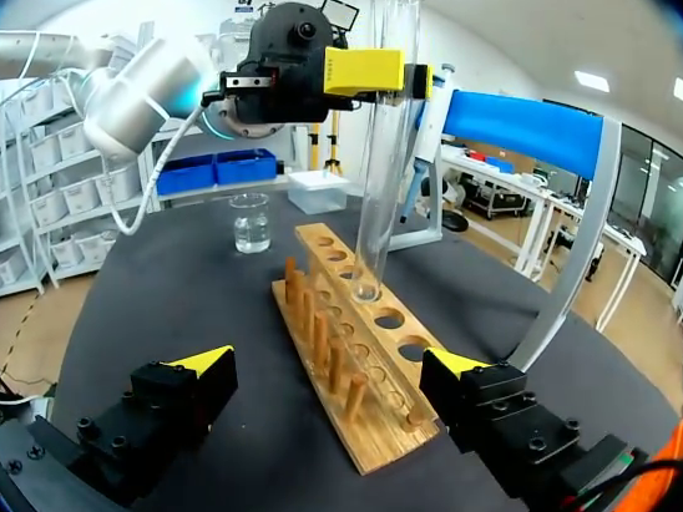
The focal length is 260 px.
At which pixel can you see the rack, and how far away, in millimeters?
[357,341], 240 millimeters

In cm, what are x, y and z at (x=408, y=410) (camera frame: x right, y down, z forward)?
(5.4, 12.3, 17.9)

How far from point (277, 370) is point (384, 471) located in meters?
0.133

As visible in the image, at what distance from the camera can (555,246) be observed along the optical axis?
242.5 cm

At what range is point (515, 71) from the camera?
296.1 cm

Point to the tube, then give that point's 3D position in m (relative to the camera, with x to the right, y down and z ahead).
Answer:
(380, 143), at (0.022, -0.061, 0.133)

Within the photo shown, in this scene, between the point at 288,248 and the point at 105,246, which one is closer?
the point at 288,248

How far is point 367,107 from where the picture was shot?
91.15 inches

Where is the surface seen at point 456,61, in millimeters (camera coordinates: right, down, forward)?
(1529, -2521, 2482)

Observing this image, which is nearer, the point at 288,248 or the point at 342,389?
the point at 342,389

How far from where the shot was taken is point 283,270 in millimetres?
368

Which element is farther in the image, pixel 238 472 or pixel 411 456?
pixel 411 456

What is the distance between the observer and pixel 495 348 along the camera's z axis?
0.821 ft

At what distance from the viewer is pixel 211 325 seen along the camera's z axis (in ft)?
0.865

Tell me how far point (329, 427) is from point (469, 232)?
2.758m

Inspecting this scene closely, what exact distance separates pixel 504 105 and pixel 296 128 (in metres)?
2.161

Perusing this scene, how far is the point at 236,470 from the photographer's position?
13.3 cm

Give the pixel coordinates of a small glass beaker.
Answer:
[251, 222]

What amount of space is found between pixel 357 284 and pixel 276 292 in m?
0.149

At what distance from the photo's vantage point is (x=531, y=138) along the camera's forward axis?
19.8 centimetres
